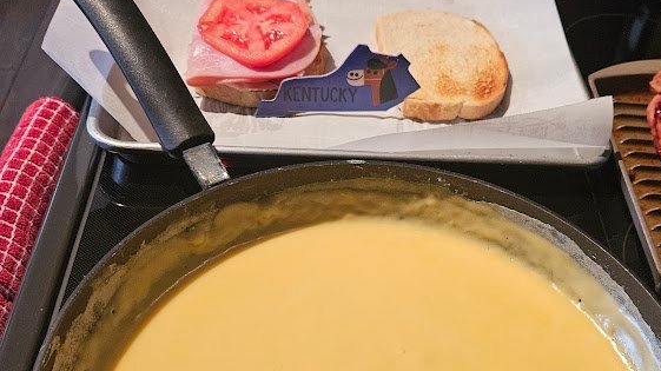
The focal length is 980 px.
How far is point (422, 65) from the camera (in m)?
0.637
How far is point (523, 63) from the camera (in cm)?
66.8
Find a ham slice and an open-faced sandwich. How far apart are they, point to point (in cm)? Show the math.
Ham slice: pixel (238, 72), depth ~ 59.2 cm
Open-faced sandwich: pixel (252, 40), depth ~ 60.4 cm
Difference across the image ~ 2.3 cm
Depth difference = 60.4 - 59.2 = 1.2 cm
Total distance = sqrt(difference across the image**2 + depth difference**2) = sqrt(2.3**2 + 1.2**2) = 2.6 cm
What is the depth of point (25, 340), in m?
0.451
